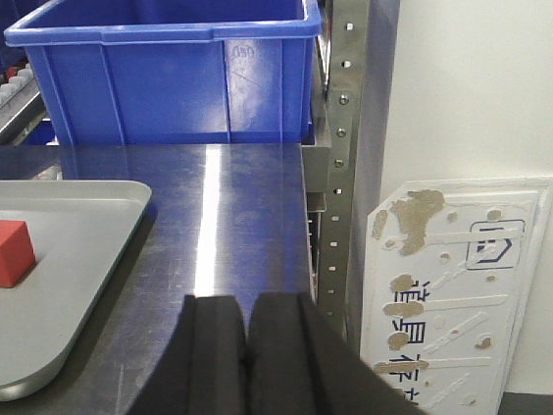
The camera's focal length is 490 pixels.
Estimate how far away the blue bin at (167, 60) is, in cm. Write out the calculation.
Physical size ≈ 32.0 cm
Opposite edges: (29, 60), (311, 60)
Size in the image = 311 - 29 = 282 px
Distance from the camera = focal length × physical size / size in the image = 490 × 32.0 / 282 = 55.6 cm
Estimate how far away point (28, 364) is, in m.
0.29
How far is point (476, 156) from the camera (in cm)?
79.3
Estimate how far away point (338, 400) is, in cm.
7.4
